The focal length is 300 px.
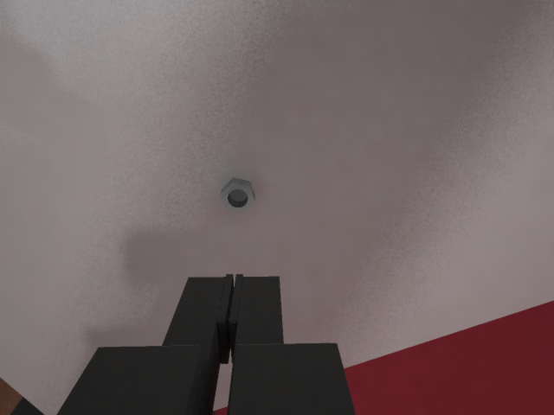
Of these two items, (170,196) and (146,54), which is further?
(170,196)

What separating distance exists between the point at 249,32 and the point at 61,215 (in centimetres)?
13.6

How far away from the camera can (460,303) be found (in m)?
0.206

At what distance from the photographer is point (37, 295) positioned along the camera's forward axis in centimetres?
18.3

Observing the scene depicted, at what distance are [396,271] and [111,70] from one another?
0.630 feet

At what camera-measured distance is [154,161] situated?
0.506 feet

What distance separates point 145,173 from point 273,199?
6.9 cm

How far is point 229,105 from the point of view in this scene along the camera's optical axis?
146 millimetres

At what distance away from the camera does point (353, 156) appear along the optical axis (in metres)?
0.160

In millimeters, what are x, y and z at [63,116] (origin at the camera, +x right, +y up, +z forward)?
(-101, 43, 143)

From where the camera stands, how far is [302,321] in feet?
0.670

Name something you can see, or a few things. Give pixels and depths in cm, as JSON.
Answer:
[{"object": "nut", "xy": [235, 204], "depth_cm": 16.2}]

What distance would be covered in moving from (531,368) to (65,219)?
1.653ft

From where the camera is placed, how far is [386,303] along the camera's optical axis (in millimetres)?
202

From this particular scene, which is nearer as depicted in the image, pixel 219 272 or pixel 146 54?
pixel 146 54

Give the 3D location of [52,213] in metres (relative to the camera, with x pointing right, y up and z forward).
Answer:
(-0.121, -0.003, 0.162)

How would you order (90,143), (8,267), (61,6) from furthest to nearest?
(8,267) > (90,143) > (61,6)

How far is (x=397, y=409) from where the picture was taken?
38.0cm
